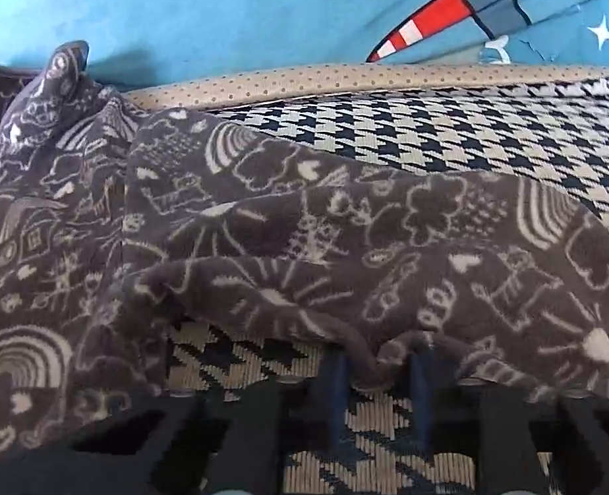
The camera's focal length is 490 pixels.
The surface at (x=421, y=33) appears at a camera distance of 0.345m.
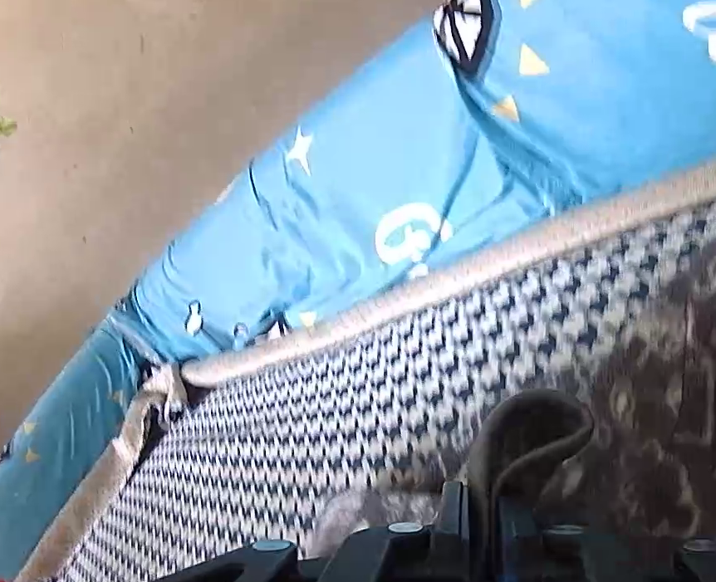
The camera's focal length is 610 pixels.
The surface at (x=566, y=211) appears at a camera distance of 0.366m.
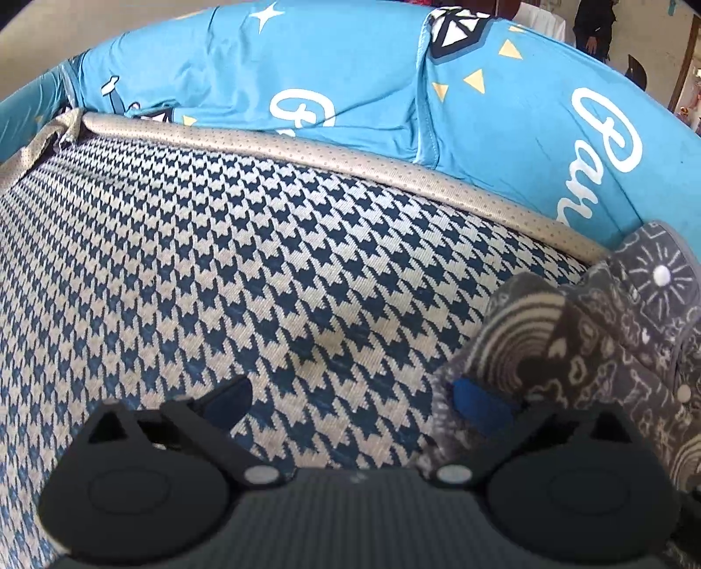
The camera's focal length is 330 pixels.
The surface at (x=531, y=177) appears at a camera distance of 0.247m.
